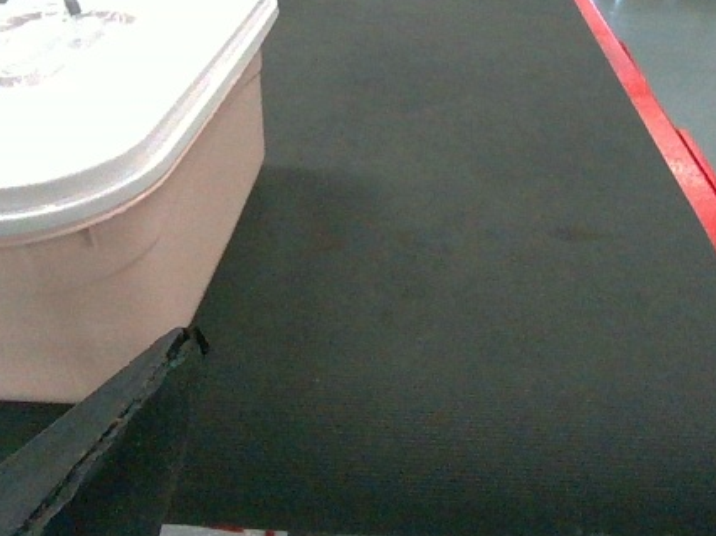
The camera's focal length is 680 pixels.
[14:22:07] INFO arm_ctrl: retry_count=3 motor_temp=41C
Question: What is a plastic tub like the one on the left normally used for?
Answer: It is normally used for storing or carrying things.

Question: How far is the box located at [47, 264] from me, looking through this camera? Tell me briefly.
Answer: The depth is 28.0cm.

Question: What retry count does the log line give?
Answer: The log line gives a retry count of 3.

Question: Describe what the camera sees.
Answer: A dark, finely textured surface fills most of the view, with a red strip running along its right side. At the left is a pale pinkish-beige tub with a white top, and a dark pointed gripper finger reaches in from the lower left corner. A small piece of something white and red shows at the bottom edge.

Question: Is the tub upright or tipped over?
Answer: Upright

